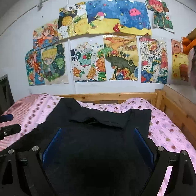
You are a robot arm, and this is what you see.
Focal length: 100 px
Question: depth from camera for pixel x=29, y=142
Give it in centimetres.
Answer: About 27.7 cm

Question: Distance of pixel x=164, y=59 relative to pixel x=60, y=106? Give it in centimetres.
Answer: About 84.4 cm

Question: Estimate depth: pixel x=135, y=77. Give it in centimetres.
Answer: About 70.7 cm

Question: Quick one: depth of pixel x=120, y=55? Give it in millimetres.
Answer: About 660 mm

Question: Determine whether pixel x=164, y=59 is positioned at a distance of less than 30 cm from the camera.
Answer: No

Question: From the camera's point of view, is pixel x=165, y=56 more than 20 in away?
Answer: Yes

